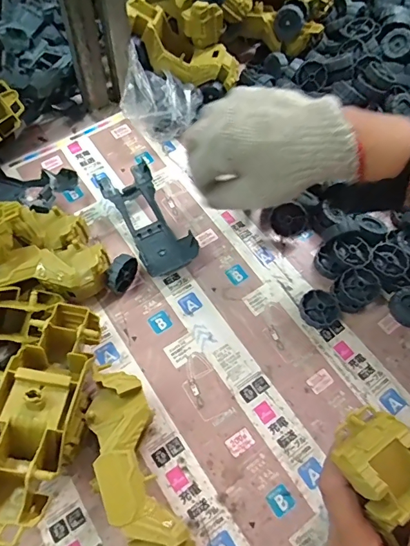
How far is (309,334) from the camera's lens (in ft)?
1.375

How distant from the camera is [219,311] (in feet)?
1.401

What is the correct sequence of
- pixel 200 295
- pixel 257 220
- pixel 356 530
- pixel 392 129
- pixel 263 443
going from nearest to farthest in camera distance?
pixel 356 530 → pixel 392 129 → pixel 263 443 → pixel 200 295 → pixel 257 220

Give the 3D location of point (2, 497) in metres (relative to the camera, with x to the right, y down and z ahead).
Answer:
(-0.147, 0.162, 0.302)

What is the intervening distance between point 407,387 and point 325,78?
385mm

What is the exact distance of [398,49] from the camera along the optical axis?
1.774 feet

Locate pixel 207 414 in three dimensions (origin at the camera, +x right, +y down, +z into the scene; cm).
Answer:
(0.3, 12.9, 38.0)

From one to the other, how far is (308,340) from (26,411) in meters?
0.261

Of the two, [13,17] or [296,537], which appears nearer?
[296,537]

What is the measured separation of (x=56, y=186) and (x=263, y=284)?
0.820 ft

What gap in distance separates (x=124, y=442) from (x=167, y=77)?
41.5 centimetres

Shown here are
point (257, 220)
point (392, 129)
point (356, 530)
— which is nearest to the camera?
point (356, 530)

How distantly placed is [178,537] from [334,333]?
0.234 m

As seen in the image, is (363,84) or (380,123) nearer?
(380,123)

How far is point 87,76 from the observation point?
1.633ft

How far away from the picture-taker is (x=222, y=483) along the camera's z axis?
35.6 centimetres

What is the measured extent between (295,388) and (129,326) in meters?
0.172

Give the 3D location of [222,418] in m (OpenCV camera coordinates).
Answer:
(0.016, 0.133, 0.379)

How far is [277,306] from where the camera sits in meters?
0.431

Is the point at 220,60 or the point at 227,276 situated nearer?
the point at 227,276

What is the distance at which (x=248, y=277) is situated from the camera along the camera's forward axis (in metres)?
0.445

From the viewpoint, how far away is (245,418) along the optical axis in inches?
14.96

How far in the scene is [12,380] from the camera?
0.316 m
